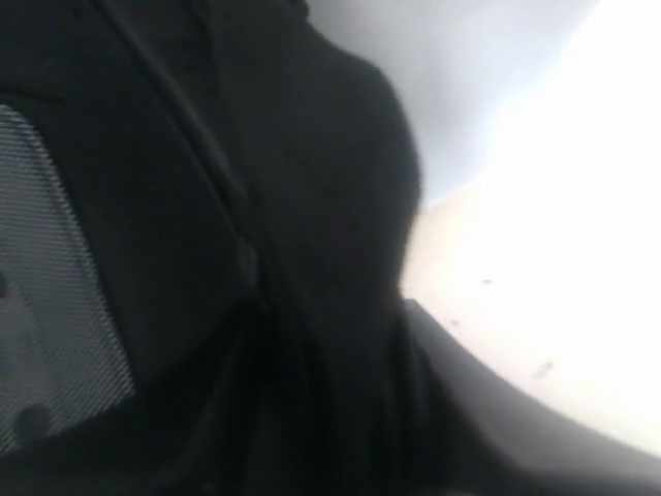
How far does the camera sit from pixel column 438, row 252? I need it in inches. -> 8.8 in
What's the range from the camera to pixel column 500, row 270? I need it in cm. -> 22.3 cm
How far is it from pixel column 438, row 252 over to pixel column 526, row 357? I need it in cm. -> 5.7 cm
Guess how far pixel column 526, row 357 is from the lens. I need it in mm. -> 217 mm
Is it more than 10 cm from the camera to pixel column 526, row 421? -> no
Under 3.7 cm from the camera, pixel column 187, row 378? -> no
